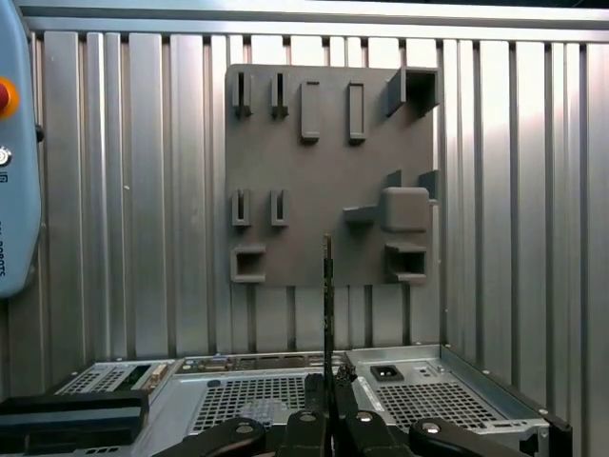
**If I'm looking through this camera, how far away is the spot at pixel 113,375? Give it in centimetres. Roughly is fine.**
roughly 32 centimetres

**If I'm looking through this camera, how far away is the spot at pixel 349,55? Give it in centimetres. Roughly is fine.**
roughly 38 centimetres

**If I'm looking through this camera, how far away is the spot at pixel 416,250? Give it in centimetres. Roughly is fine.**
roughly 34 centimetres

